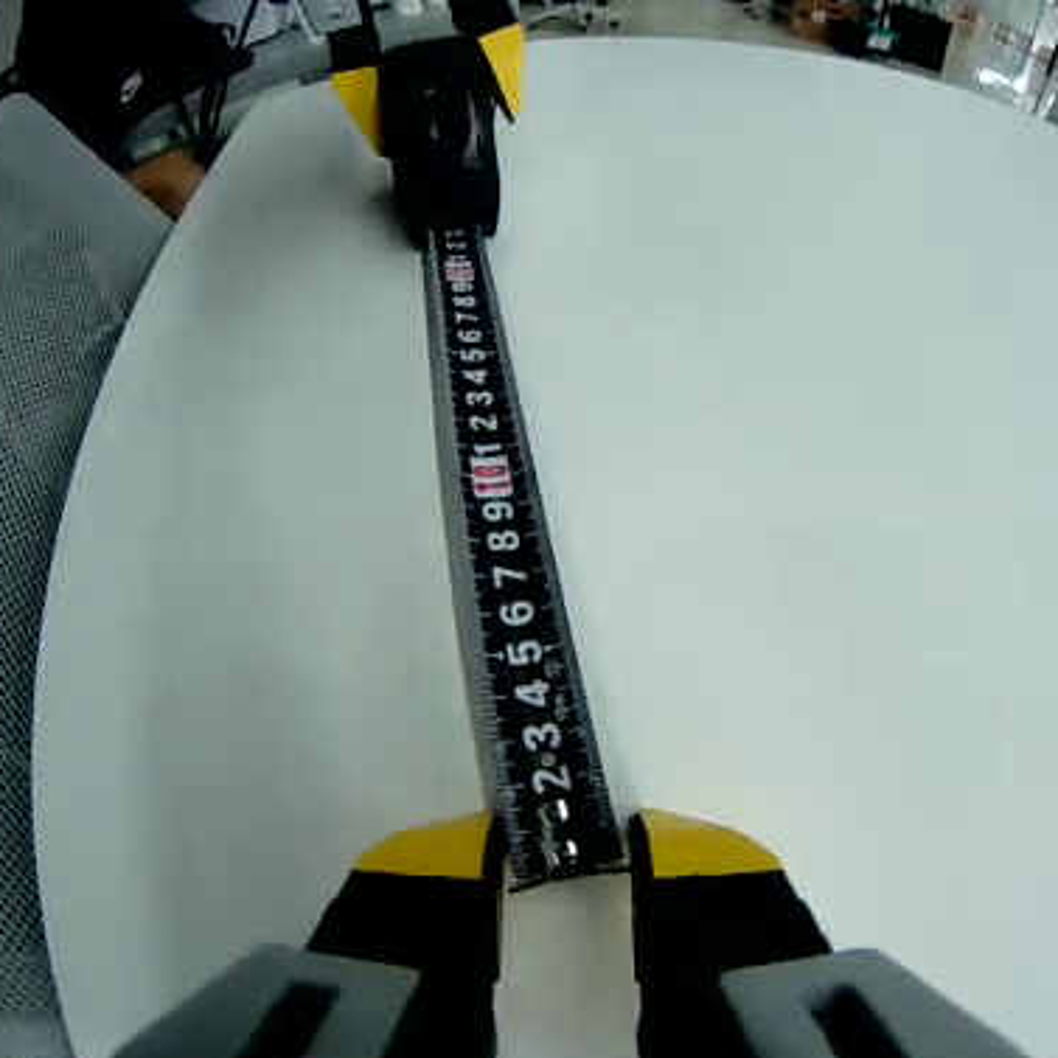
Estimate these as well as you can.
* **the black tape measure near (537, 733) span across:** 2.6 centimetres.
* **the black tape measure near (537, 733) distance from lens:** 12.5 centimetres.
